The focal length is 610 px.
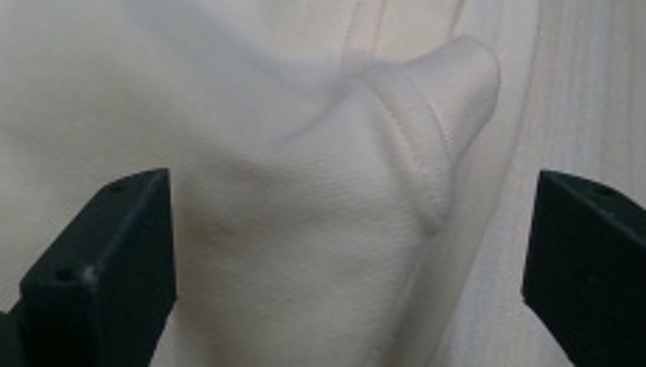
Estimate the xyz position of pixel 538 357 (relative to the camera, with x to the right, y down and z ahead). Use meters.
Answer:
(0.048, 0.039, 0.138)

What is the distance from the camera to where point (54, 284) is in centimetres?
6.7

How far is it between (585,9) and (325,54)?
0.08m

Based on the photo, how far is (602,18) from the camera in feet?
0.56

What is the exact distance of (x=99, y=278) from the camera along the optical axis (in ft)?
0.23

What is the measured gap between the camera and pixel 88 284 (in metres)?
0.07

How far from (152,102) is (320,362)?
0.06 metres

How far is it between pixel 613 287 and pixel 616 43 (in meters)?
0.11

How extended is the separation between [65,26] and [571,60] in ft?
0.42

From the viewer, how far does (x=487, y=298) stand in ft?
0.46

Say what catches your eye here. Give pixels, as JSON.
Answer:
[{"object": "cloth", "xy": [406, 130]}]

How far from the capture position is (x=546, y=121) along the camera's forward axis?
0.16 meters

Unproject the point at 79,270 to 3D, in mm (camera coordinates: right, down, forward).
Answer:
(-28, 10, 69)

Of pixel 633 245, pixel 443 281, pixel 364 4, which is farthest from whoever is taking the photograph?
pixel 364 4

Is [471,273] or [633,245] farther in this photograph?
[471,273]

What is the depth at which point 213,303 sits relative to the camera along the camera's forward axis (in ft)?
0.36

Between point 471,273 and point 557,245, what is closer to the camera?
point 557,245

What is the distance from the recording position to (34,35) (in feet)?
0.43
